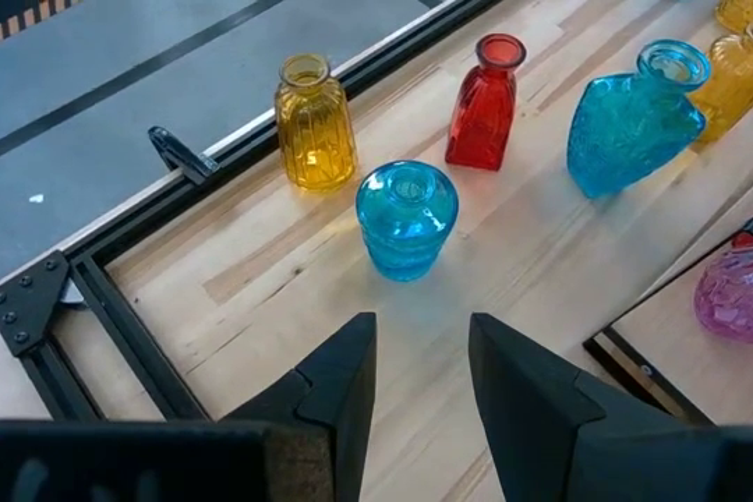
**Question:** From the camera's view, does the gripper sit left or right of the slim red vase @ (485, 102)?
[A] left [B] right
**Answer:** A

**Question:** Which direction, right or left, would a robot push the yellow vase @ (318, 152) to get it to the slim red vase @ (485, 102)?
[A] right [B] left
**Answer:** A

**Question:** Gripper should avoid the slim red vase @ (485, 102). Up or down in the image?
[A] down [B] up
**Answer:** A

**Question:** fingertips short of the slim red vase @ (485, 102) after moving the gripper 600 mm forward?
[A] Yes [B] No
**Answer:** B

